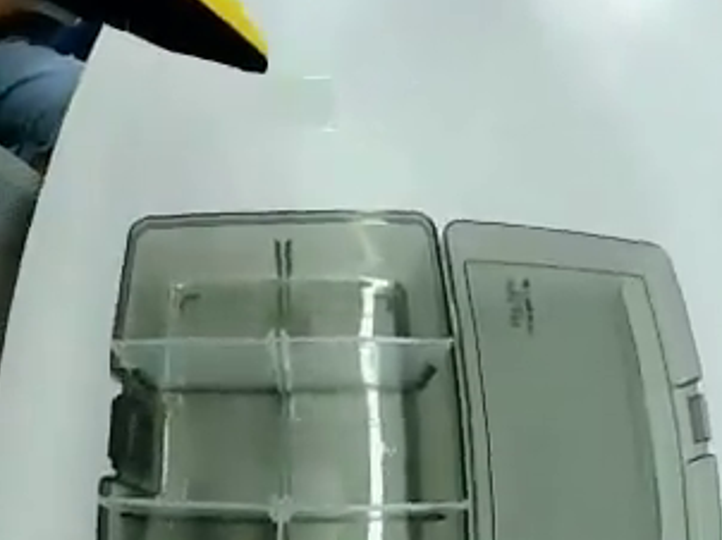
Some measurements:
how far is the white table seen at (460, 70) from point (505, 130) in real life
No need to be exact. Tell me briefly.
Straight line: 0.06 m.
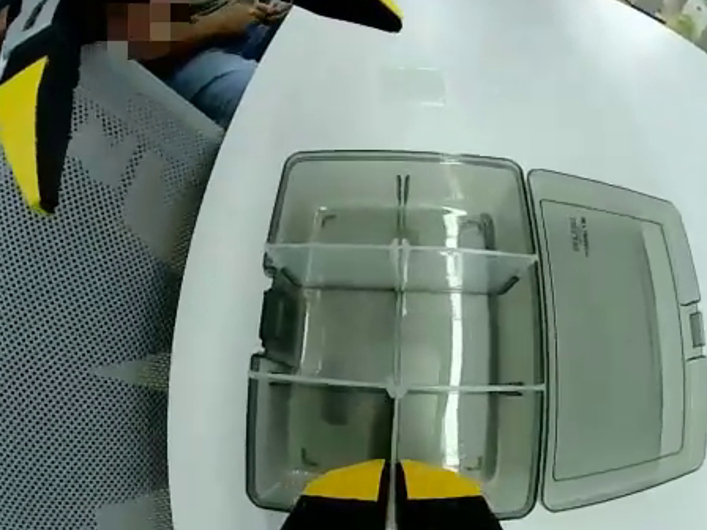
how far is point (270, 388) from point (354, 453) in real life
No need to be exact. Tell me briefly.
Straight line: 0.06 m.
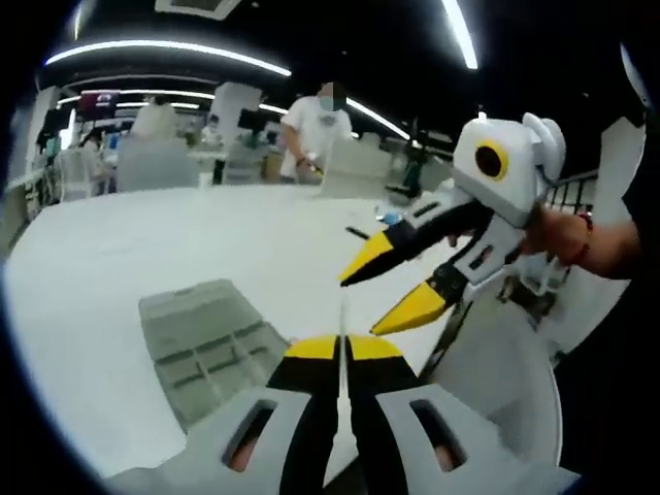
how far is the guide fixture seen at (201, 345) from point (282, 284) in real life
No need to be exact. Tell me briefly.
Straight line: 0.24 m.
